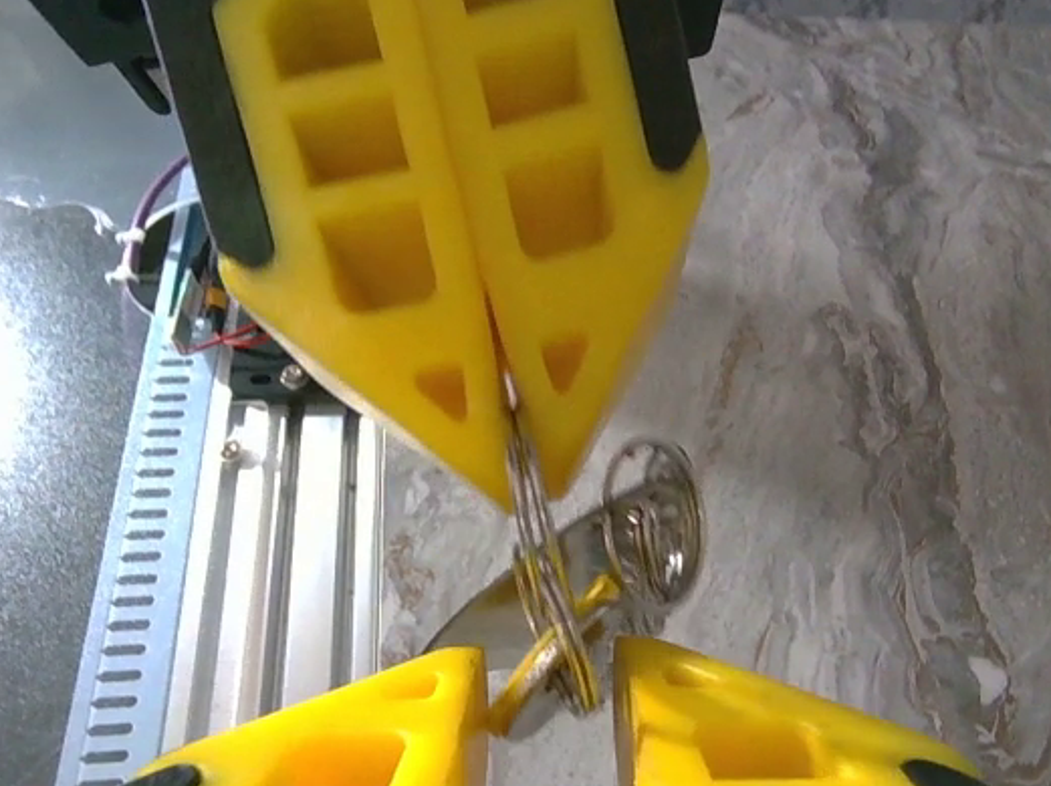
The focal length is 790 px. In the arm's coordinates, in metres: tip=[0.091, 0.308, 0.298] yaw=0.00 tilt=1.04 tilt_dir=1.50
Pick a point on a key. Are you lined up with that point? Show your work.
Key: at (553, 666)
Where the gripper would land if lowered straight down: (551, 680)
Error right in the image ≈ 0.001 m
Error up in the image ≈ 0.002 m
Image right, in the arm's axes = (cos(yaw), sin(yaw)) = (cos(0.00), sin(0.00)) = (1.000, 0.000)
Image up, in the arm's axes = (-sin(yaw), cos(yaw)) = (0.000, 1.000)
Move = error right × image right + error up × image up = 0.001 × (1.000, 0.000) + 0.002 × (0.000, 1.000) = (0.001, 0.002) m
Goal = tip + move = (0.091, 0.308) + (0.001, 0.002) = (0.092, 0.310) m
Length of the move = √(0.001² + 0.002²) = 0.002 m
Lined up (within 0.02 m)? 0.002 < 0.02, so yes
